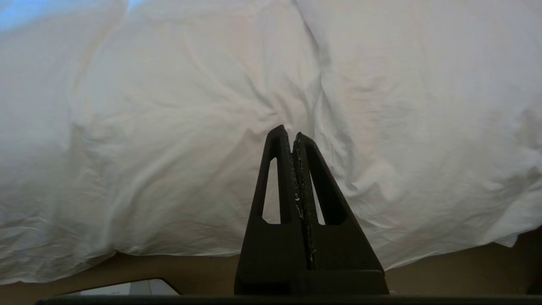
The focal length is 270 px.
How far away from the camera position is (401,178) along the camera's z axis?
40.7 centimetres

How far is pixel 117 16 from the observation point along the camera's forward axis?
62.3cm

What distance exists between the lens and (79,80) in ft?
1.540

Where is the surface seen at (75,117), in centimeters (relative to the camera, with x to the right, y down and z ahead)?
(-31.7, -5.7, 43.7)

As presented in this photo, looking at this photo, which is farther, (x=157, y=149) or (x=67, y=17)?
(x=67, y=17)

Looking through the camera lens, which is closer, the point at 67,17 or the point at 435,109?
the point at 435,109

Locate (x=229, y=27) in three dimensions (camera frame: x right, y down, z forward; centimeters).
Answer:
(-8.4, -24.8, 54.0)

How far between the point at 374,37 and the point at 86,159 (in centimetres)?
50.8

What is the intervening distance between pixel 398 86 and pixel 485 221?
0.917ft

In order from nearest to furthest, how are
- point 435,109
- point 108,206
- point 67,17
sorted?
1. point 435,109
2. point 108,206
3. point 67,17

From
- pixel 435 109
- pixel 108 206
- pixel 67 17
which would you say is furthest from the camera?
pixel 67 17

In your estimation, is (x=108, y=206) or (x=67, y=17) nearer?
(x=108, y=206)

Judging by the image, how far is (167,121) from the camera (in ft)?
1.431

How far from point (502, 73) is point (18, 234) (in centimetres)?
87.2

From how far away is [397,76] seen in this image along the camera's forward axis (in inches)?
16.23

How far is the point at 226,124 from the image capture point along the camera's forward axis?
0.437 metres

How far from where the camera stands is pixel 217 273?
0.656 meters

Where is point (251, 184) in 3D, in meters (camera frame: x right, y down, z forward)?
(-0.035, 0.054, 0.474)

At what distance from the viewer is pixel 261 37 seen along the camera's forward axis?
1.662ft

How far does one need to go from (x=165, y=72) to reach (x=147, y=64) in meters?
0.044

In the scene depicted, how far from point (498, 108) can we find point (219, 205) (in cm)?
46.5

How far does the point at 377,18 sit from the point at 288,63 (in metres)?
0.163

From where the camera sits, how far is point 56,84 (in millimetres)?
469
